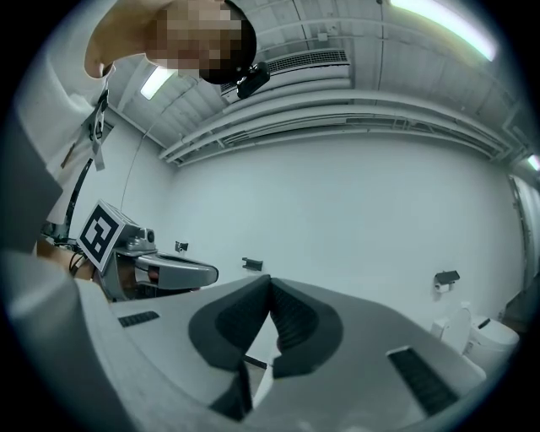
**How far is the point at (264, 180) from me, looking through this camera? Answer in a sentence.**
It's about 1.37 m away.

**is the point at (158, 209) closer than 3 m to the camera
Yes or no?**
yes

**Estimate the camera's range to the point at (256, 117). Tell me briefly.**
1.27 m, roughly.

**Say the depth of the point at (377, 286). Answer in a sentence.**
It's roughly 0.72 m from the lens.

**Could you estimate how far the point at (231, 199) is from the camera? Tell me briefly.**
Estimated at 1.47 m.

**Say the depth of the point at (296, 275). Tell me briefly.**
Somewhere near 0.97 m.

